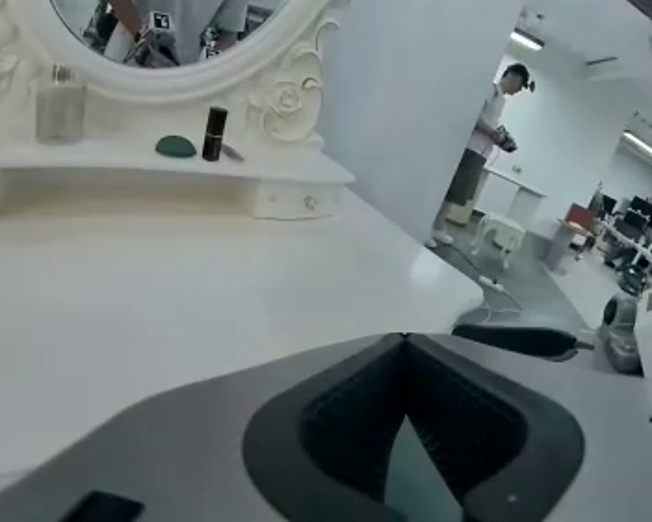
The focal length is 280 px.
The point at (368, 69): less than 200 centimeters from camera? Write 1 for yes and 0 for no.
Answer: 1
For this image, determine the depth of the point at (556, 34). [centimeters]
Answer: Close to 173.6 centimeters.
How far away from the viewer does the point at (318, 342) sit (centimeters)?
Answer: 31.0 centimeters from the camera.
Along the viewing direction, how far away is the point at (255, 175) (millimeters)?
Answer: I'd say 415 millimeters.
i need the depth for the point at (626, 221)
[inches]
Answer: I'd say 118.2 inches.
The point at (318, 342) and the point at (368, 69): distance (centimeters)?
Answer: Somewhere around 68.7 centimeters.
